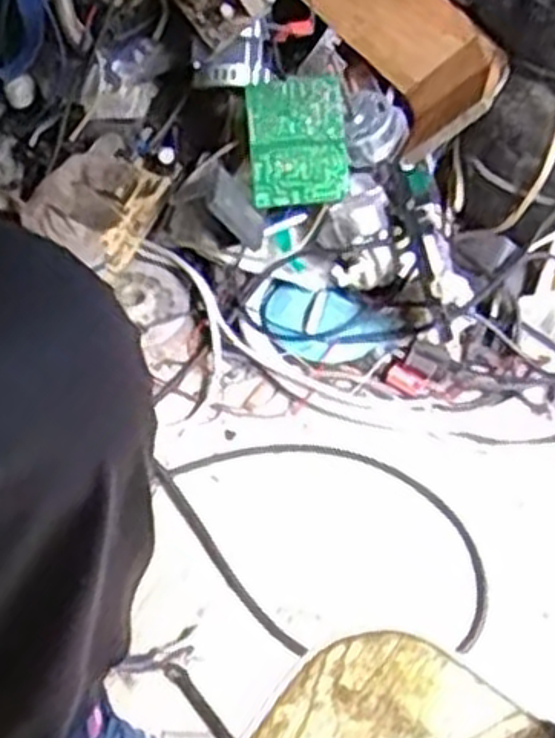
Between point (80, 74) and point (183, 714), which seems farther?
point (80, 74)

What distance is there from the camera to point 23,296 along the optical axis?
0.38 m

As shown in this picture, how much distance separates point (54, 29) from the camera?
3.352 feet

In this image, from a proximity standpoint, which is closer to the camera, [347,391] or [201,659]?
[201,659]

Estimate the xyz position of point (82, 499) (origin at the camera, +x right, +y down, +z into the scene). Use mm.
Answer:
(-73, 48, 393)

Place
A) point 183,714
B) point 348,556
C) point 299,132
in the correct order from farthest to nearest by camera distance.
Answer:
point 299,132, point 348,556, point 183,714

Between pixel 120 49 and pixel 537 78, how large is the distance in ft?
1.38

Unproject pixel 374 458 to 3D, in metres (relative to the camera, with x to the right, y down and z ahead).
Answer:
(0.090, 0.082, 0.984)

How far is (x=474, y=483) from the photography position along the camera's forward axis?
0.99 metres

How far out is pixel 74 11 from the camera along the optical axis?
3.295ft

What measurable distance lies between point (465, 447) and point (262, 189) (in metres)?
0.32

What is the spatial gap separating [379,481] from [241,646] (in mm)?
209

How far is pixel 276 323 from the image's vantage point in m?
1.05

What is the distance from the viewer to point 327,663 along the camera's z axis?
1.200 feet

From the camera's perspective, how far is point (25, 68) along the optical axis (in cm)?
105.4

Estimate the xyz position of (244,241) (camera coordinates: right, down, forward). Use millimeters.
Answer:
(-31, -120, 971)

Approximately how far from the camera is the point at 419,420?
3.341 feet

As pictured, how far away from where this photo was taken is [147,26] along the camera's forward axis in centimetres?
107.8

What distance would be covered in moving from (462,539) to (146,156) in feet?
1.64

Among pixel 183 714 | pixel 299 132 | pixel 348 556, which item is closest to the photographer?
pixel 183 714

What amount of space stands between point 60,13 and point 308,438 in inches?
19.01

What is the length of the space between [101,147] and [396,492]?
454mm
